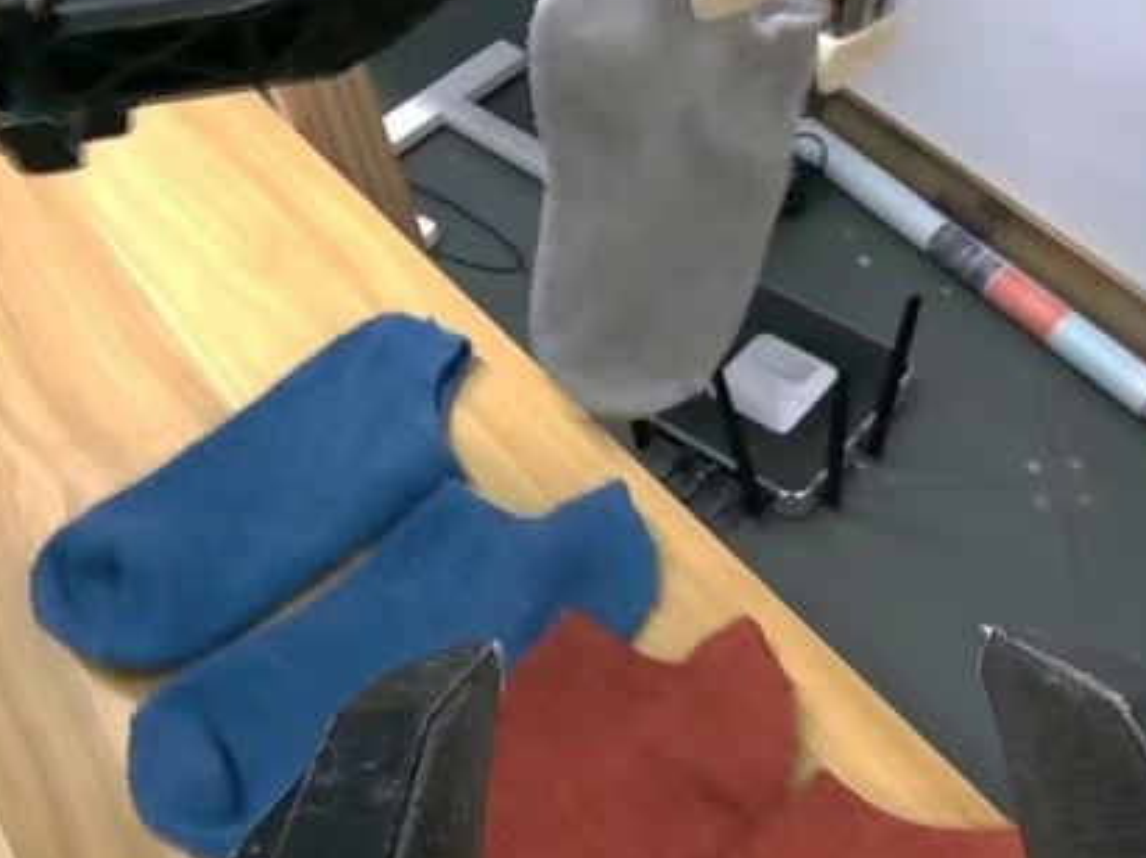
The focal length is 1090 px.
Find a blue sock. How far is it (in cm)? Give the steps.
Position in the image: (177, 564)
Endpoints: (64, 642), (467, 362)
Size in pixels = sqrt((467 - 64)^2 + (642 - 362)^2) = 491 px
Actual size ≈ 17.6 cm
Distance from the camera = focal length * actual size / size in pixels = 1090 * 17.6 / 491 = 39.1 cm
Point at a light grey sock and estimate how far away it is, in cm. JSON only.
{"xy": [665, 110], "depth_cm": 30.6}
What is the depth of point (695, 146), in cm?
32.1
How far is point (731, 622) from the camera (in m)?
0.35
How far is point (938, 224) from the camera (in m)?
1.37
